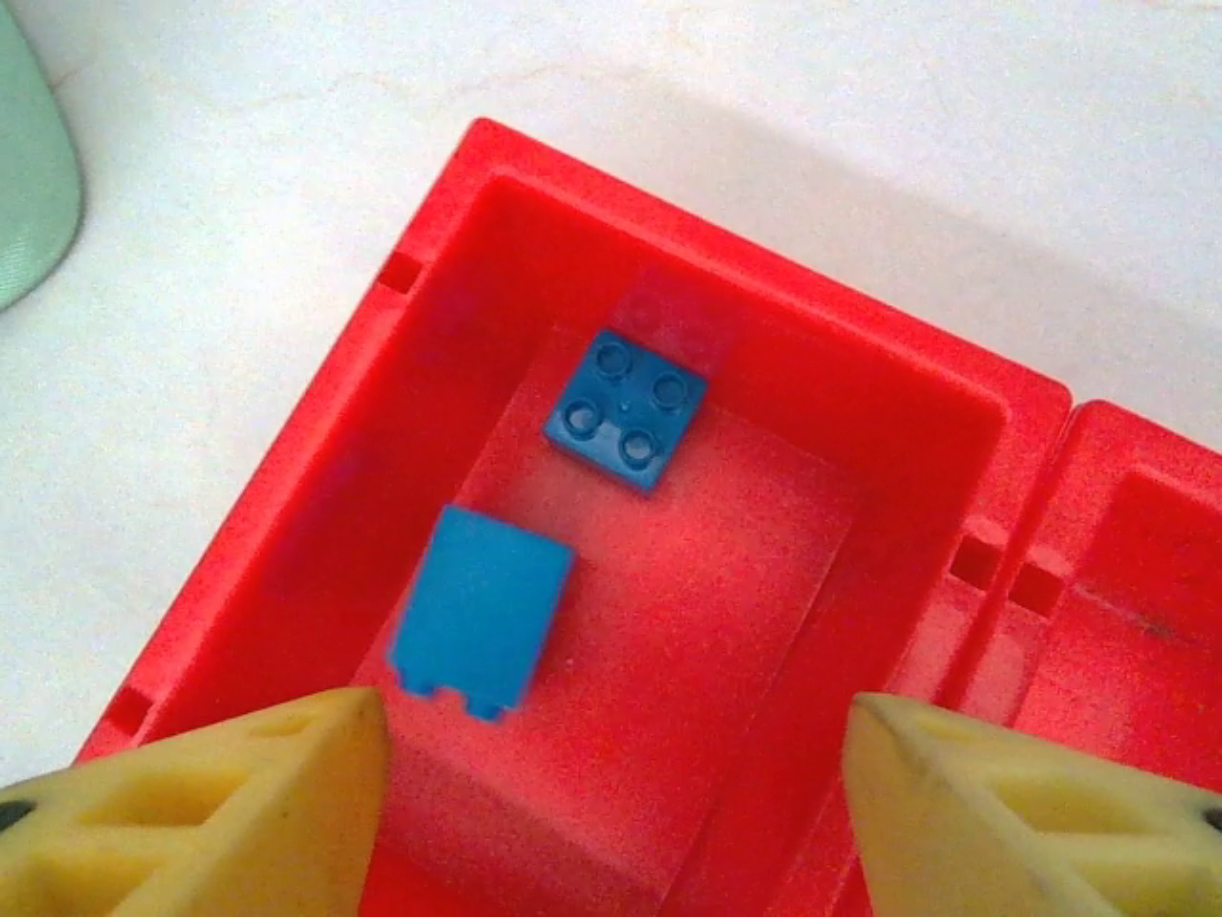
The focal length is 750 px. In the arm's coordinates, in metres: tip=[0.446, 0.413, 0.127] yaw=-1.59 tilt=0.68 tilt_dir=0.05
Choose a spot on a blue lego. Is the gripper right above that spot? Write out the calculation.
Blue lego: at (625, 409)
Spot straight below the gripper: (636, 672)
Error right in the picture ≈ -0.001 m
Error up in the picture ≈ 0.064 m
Picture right, in the arm's axes = (cos(yaw), sin(yaw)) = (cos(-1.59), sin(-1.59)) = (-0.019, -1.000)
Picture up, in the arm's axes = (-sin(yaw), cos(yaw)) = (1.000, -0.019)
Move = error right · picture right + error up · picture up = -0.001 · (-0.019, -1.000) + 0.064 · (1.000, -0.019) = (0.064, 0.000) m
Goal = tip + move = (0.446, 0.413) + (0.064, 0.000) = (0.510, 0.413) m
Length of the move = √(0.064² + 0.000²) = 0.064 m
Lined up (within 0.02 m)? 0.064 ≥ 0.02, so no
